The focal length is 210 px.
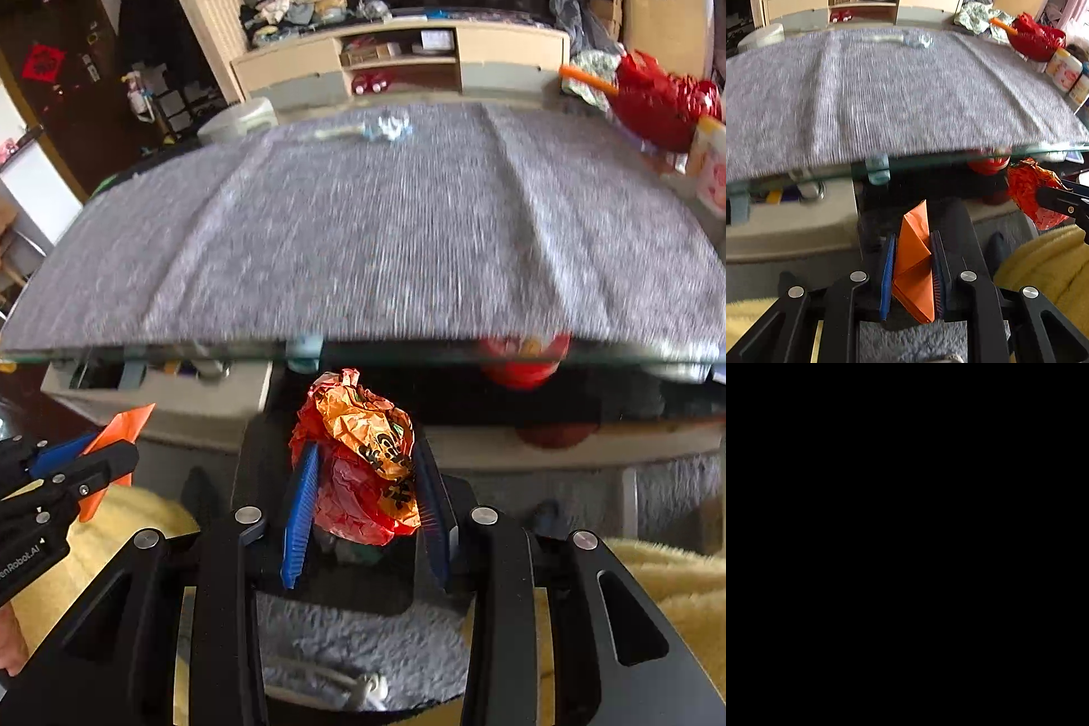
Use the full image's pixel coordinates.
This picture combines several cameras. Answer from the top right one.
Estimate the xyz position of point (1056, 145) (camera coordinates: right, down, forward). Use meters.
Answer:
(0.235, -0.060, 0.259)

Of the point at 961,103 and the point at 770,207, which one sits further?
the point at 770,207

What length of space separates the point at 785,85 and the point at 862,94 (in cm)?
12.7

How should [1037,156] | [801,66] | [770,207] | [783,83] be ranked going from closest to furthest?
[783,83] → [801,66] → [770,207] → [1037,156]

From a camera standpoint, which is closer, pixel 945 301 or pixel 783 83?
pixel 945 301

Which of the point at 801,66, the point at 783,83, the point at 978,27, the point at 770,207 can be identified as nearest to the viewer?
the point at 783,83

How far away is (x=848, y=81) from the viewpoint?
25.6 cm

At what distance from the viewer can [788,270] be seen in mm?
443

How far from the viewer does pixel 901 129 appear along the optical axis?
217mm

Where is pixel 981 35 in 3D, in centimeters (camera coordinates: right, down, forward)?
(56.4, -114.3, 122.2)

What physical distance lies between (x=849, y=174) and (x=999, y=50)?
0.537 meters

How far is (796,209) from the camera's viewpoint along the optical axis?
0.316 m

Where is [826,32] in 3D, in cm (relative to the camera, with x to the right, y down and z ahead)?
(-19.3, -34.8, 35.6)

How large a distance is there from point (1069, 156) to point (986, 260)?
0.403 meters

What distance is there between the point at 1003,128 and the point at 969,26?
1.498m

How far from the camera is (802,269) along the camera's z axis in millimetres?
452

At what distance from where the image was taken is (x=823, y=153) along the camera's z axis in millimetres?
187

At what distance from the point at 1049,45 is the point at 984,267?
62.2 centimetres

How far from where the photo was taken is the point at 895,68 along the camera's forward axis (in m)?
0.288

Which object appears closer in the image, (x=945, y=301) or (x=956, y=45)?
(x=945, y=301)

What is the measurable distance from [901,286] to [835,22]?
1741 mm

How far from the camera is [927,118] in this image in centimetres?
23.3

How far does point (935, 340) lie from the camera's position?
1.338ft
